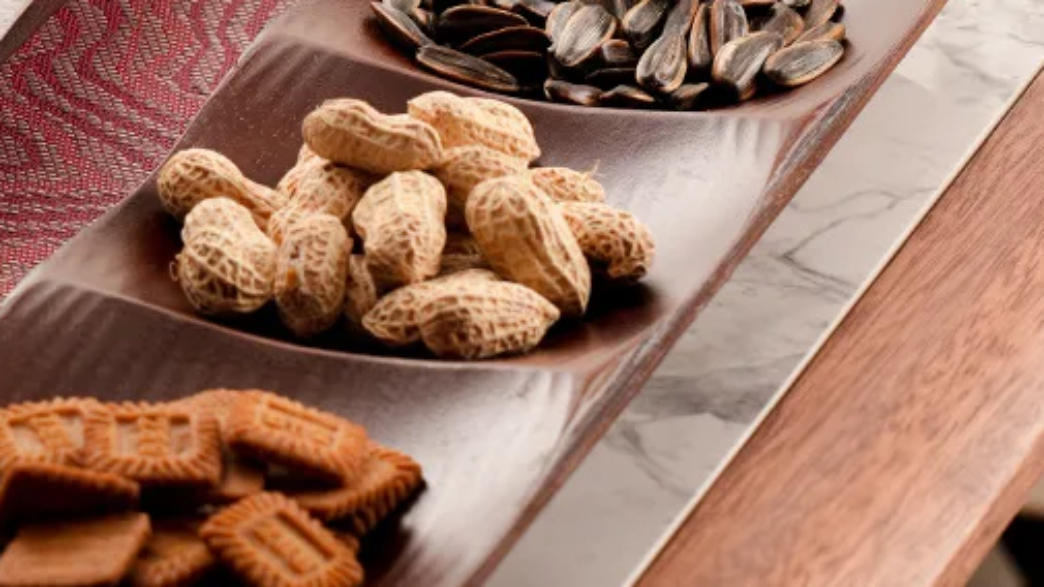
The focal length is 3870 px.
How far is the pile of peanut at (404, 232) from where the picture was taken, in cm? Roughly 86.7 cm
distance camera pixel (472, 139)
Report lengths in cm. Roughly 91.3 cm
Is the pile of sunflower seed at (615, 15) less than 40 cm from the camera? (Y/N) N
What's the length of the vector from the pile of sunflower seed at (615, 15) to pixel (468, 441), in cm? Roughly 16.8 cm
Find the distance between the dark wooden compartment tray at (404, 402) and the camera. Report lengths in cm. Roughly 85.2 cm
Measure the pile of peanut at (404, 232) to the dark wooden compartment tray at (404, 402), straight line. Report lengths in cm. Roughly 3.9 cm
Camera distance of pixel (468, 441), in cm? Roughly 83.8 cm
